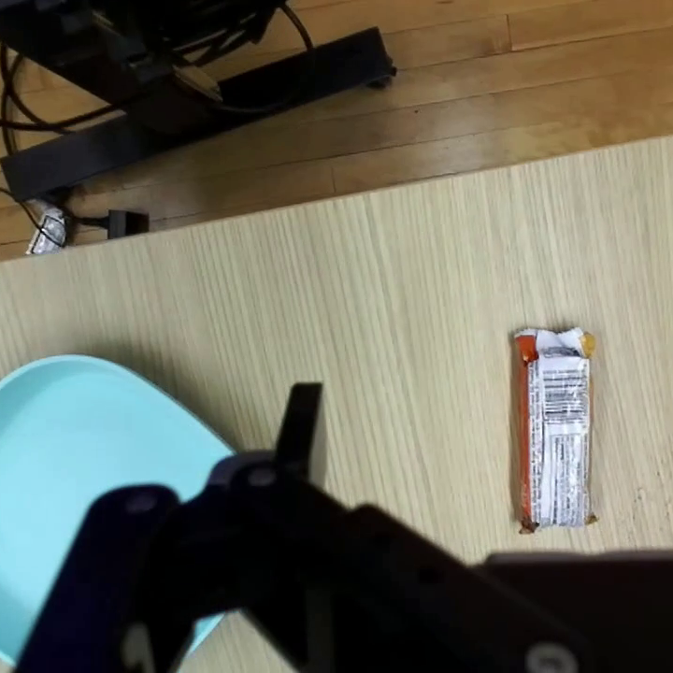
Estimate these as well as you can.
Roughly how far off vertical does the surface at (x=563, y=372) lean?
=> 84°.
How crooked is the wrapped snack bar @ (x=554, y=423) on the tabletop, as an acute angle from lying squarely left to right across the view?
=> 88°.
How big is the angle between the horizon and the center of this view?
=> 83°.
